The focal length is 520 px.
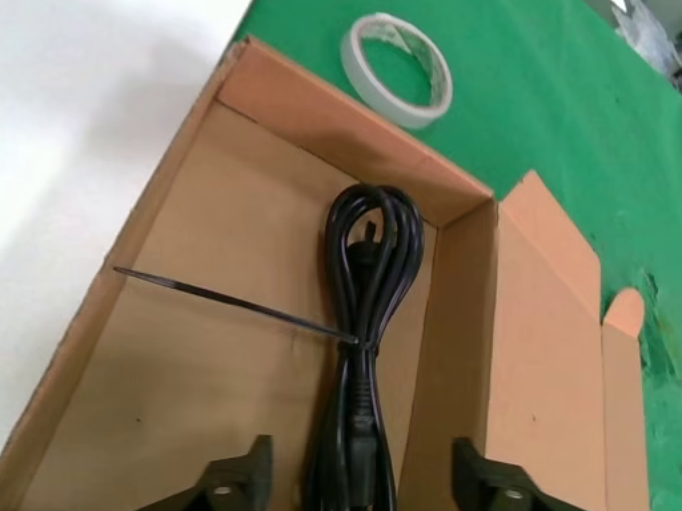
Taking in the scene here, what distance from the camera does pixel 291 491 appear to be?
0.247m

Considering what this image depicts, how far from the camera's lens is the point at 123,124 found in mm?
263

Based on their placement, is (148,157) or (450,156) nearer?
(148,157)

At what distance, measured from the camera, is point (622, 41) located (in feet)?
2.175

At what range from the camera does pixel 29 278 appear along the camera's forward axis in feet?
0.708

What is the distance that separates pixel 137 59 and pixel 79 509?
221 mm

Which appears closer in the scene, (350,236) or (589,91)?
(350,236)

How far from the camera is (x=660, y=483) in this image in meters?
0.398

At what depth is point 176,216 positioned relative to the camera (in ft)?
0.860

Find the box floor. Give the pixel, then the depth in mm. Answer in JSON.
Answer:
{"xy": [187, 386], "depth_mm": 237}

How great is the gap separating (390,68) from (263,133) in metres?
0.140

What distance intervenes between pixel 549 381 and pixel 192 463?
0.216m

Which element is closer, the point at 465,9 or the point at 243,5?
the point at 243,5

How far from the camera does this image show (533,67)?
51.5 cm

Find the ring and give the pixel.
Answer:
[401, 48]

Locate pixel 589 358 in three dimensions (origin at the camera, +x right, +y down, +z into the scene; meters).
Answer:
(0.181, 0.075, 0.379)

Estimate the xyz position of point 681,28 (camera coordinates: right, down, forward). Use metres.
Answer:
(1.937, -1.294, 2.956)

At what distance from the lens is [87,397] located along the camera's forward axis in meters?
0.214

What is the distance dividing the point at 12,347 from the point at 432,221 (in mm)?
253
